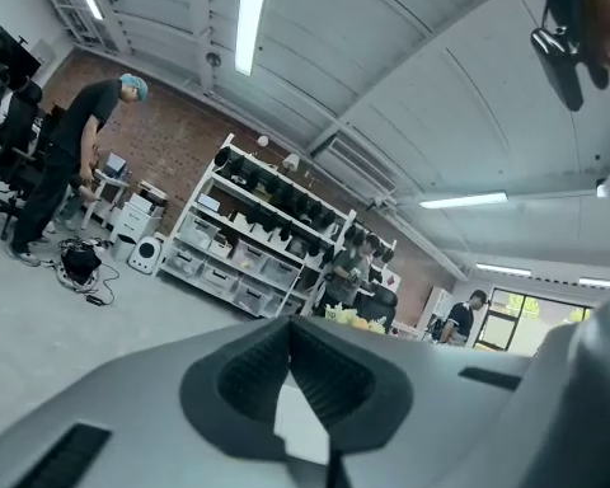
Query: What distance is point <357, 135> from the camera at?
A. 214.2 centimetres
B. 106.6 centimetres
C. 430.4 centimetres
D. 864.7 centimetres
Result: A.
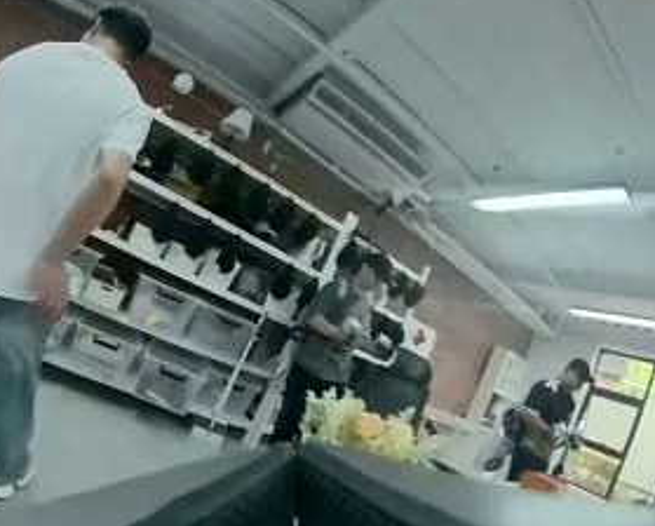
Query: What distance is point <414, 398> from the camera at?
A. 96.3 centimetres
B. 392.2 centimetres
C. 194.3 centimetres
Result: C.
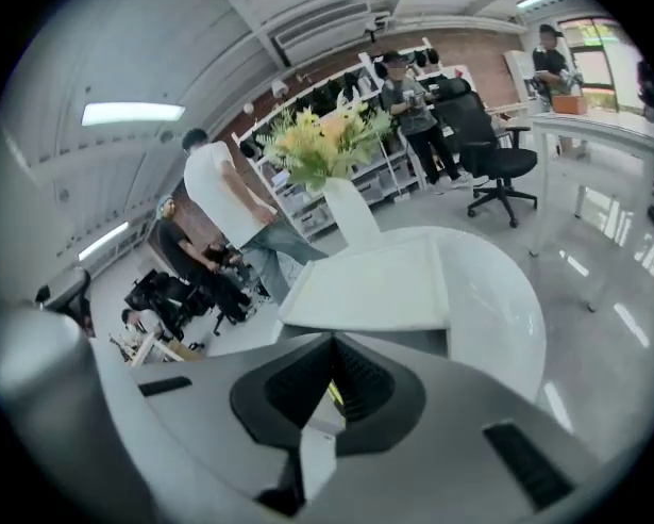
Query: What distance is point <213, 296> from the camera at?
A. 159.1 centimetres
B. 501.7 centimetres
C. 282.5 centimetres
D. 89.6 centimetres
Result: A.
